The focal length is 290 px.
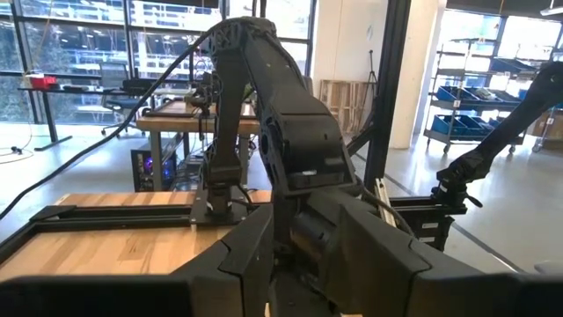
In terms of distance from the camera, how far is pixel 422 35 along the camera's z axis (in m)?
3.893

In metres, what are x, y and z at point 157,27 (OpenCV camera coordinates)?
(-1.822, -1.936, 4.101)

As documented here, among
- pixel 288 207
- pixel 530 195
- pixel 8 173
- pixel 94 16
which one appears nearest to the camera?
pixel 288 207

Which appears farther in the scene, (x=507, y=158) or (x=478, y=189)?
(x=507, y=158)

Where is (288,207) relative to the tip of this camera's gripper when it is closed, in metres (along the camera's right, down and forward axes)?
(-0.006, 0.021, 0.140)

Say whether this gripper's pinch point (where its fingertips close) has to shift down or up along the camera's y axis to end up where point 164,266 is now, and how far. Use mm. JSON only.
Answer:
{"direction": "down", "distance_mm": 166}

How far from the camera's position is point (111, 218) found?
0.616 meters

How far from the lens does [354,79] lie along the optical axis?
444.9 cm

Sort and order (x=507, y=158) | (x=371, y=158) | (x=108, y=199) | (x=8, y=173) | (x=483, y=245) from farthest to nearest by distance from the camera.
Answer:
(x=507, y=158)
(x=8, y=173)
(x=483, y=245)
(x=108, y=199)
(x=371, y=158)

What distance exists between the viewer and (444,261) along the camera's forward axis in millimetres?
63

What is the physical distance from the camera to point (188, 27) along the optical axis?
4161mm

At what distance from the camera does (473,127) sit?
3.845m

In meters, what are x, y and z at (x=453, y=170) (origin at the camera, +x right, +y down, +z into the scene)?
(0.432, 0.023, 0.718)

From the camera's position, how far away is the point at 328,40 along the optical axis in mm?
4201

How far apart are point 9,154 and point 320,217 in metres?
4.600

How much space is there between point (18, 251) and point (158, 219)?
0.240 meters

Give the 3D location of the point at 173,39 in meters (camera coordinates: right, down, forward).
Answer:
(-1.614, -1.795, 4.165)

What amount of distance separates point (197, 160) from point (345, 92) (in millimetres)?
2684

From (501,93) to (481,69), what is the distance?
473mm

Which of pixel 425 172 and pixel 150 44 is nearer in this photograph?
pixel 425 172

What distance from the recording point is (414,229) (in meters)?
0.726

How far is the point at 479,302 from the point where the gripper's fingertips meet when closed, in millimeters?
70

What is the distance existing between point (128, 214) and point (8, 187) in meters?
2.985

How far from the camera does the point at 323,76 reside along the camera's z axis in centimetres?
435.4

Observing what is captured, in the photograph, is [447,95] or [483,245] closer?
[483,245]

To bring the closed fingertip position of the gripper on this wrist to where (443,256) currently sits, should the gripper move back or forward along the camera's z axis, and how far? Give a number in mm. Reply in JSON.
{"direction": "back", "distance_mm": 44}

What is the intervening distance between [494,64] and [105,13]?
570.4 cm
